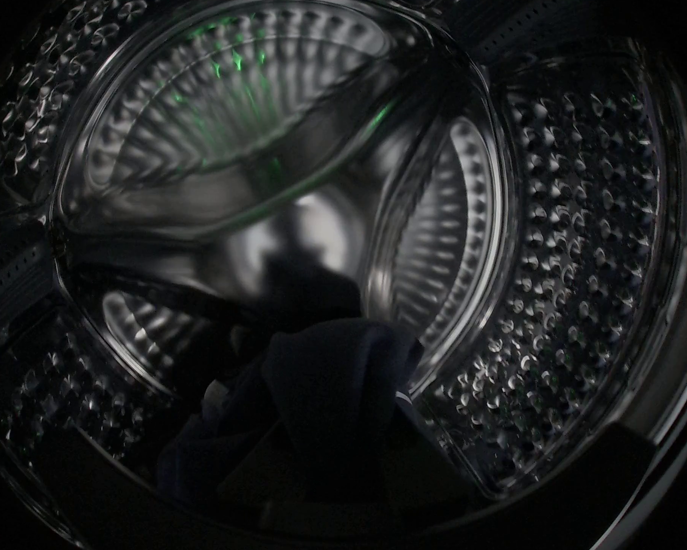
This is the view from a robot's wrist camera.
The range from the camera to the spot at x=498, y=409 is 0.166 meters.
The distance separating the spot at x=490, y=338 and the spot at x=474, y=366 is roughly 0.043 meters.
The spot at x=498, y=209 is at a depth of 0.210 meters.
